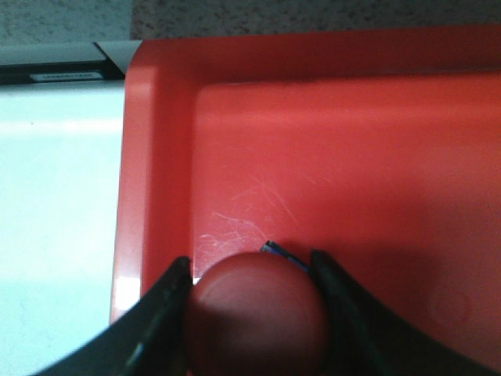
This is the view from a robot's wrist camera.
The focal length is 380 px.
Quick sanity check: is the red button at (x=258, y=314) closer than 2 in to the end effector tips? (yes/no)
Yes
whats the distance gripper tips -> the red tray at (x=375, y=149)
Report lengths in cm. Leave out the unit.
10.0
